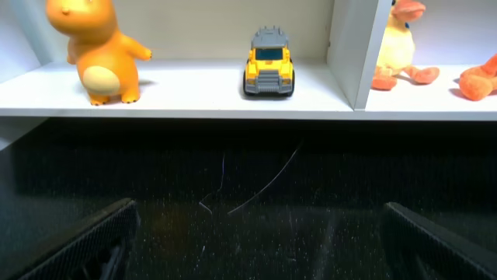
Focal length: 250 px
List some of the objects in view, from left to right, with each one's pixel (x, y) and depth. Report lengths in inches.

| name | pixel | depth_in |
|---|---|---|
| orange dinosaur toy | [104, 57] | 10.9 |
| yellow toy truck | [269, 67] | 11.6 |
| yellow duck plush toy | [397, 51] | 13.0 |
| orange dinosaur toy | [476, 83] | 11.2 |

